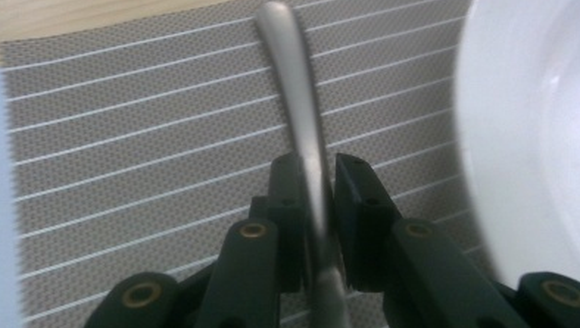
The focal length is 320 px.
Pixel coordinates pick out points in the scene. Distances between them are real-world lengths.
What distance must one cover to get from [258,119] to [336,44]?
0.046 meters

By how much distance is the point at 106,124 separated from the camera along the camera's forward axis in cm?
11.5

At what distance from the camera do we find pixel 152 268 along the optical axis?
0.334ft

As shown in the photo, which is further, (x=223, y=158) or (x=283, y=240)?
(x=223, y=158)

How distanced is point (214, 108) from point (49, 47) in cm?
7.0

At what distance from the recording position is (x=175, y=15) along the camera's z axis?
0.129m

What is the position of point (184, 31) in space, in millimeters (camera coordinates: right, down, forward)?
(-42, -53, 127)

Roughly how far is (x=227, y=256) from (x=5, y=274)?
8.6 cm

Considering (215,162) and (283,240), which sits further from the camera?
(215,162)

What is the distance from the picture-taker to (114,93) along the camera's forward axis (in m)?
0.118

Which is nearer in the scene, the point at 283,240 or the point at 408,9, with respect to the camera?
the point at 283,240

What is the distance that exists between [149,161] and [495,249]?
0.350 ft

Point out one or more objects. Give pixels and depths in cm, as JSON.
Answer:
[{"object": "plate", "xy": [542, 131], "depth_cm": 10.5}, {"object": "metal handle", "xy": [299, 124], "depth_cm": 10.2}]

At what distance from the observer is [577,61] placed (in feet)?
0.382

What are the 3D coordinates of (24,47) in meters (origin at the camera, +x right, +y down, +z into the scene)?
(-0.103, -0.045, 0.121)

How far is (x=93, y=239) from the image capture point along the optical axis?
0.103m

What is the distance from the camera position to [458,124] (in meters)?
0.086

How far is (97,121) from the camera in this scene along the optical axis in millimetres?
115
